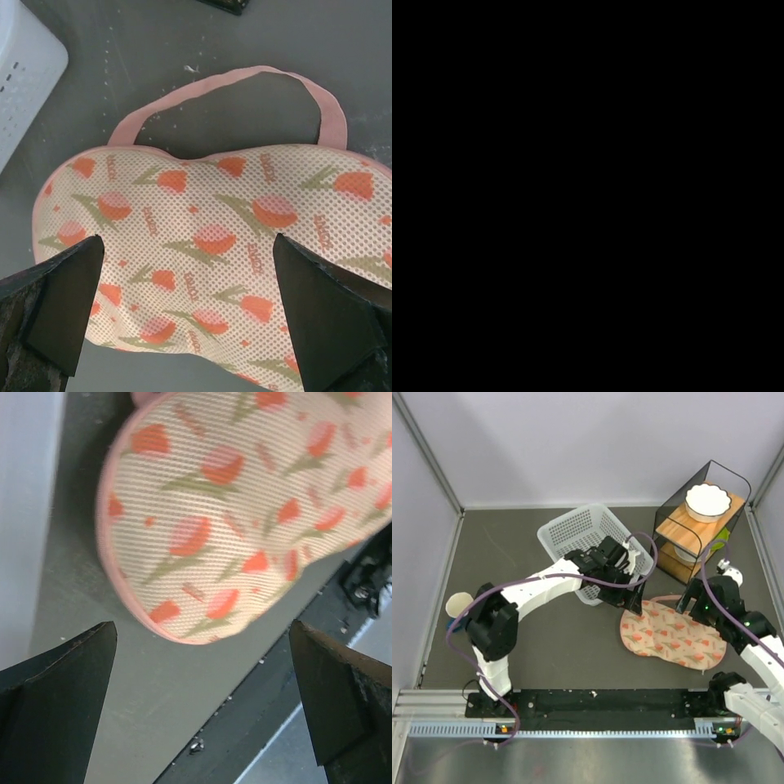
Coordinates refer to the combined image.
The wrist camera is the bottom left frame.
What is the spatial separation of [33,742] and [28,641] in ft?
0.537

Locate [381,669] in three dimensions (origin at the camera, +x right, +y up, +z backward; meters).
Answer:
(0.052, -0.023, -0.088)

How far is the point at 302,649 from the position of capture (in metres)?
0.129

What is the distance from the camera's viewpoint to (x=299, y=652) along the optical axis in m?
0.133

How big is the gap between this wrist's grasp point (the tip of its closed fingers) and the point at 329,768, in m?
0.074

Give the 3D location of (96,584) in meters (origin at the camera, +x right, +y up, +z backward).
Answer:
(-0.072, 0.002, -0.232)

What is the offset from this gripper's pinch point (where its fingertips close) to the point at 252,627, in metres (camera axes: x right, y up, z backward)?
(0.055, -0.021, -0.178)

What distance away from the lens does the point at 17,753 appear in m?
0.073

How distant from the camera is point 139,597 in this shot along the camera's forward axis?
196 mm

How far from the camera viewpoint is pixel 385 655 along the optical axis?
50.1cm

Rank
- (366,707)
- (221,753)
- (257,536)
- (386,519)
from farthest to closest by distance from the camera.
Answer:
1. (221,753)
2. (386,519)
3. (257,536)
4. (366,707)

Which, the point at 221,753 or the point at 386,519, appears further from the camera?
the point at 221,753

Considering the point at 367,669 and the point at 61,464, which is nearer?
the point at 367,669

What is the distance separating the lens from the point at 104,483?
16.7 cm

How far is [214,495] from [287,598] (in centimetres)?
18.4

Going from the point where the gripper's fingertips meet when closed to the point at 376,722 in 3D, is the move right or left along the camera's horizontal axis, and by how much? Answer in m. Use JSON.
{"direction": "right", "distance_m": 0.040}

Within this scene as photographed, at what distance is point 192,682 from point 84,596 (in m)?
0.145

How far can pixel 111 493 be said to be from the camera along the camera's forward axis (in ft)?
0.552

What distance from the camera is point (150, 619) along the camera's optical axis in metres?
0.209

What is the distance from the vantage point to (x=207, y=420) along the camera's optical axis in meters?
0.179

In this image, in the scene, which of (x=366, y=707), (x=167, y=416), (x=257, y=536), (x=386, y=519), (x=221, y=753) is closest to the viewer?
(x=366, y=707)

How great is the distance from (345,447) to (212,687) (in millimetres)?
249

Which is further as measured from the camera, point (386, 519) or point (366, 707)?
point (386, 519)

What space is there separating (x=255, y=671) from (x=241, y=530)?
201 millimetres

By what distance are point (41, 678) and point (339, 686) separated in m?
0.083

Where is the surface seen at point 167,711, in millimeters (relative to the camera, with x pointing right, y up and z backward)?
(-28, -122, -314)

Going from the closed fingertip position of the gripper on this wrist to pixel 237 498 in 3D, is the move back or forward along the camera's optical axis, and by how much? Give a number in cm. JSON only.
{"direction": "forward", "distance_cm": 4.9}
